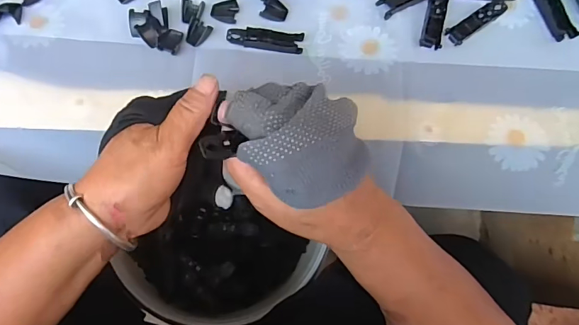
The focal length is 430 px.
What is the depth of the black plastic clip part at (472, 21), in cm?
38.0
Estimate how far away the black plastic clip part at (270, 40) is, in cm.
37.0
